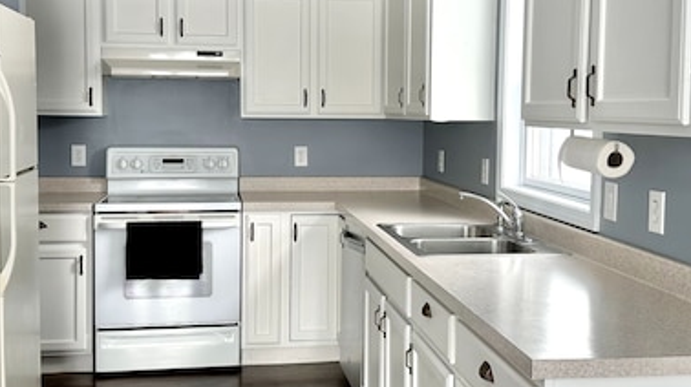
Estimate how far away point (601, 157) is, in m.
2.162
